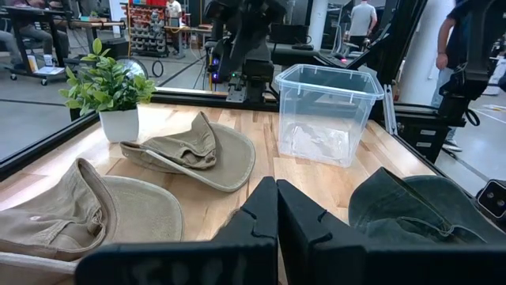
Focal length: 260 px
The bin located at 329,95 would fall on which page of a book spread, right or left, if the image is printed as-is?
right
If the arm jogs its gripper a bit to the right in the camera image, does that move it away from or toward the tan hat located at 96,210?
away from
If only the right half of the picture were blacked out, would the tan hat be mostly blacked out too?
no
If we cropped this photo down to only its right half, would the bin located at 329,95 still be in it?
yes
